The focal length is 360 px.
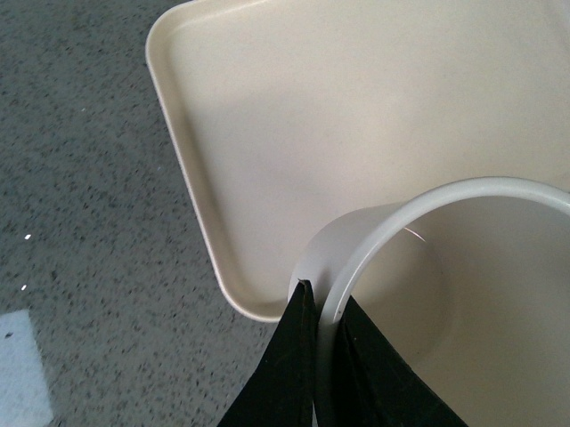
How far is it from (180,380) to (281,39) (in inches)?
9.51

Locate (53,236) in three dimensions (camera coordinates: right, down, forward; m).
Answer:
(-0.149, 0.011, 0.229)

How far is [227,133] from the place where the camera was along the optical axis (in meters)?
0.244

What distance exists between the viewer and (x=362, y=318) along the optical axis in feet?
0.267

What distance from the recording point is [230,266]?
228 millimetres

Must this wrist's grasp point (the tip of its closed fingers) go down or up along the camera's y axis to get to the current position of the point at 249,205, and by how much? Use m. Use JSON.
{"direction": "up", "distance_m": 0.031}

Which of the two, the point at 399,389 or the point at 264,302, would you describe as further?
the point at 264,302

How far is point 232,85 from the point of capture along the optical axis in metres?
0.250

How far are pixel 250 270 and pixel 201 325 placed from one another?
1.80 inches

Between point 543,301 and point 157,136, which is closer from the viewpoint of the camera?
point 543,301

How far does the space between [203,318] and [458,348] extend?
0.146m

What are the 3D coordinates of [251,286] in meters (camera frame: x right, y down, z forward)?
(-0.021, 0.044, 0.228)

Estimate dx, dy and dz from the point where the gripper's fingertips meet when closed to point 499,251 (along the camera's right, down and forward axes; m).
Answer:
(0.072, -0.009, 0.030)

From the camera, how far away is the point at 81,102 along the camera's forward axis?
24.4cm

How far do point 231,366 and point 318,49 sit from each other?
0.741 ft

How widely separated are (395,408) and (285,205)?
184mm

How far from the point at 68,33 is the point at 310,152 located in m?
0.194

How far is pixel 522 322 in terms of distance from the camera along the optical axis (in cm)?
13.0

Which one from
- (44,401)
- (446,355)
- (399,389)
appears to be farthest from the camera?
(44,401)

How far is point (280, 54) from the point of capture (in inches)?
10.02

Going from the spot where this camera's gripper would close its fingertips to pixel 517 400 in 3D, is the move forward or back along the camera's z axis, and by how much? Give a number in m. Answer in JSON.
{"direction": "forward", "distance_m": 0.019}

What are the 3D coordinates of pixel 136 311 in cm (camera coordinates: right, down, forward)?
(-9.3, 5.9, 22.3)

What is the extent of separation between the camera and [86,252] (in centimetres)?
22.8

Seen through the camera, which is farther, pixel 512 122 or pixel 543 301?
pixel 512 122

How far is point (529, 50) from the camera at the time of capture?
26.1 cm

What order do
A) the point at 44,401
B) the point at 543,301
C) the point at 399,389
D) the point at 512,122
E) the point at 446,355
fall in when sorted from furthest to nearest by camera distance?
the point at 512,122
the point at 44,401
the point at 446,355
the point at 543,301
the point at 399,389

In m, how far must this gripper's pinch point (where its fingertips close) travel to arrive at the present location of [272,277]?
0.130
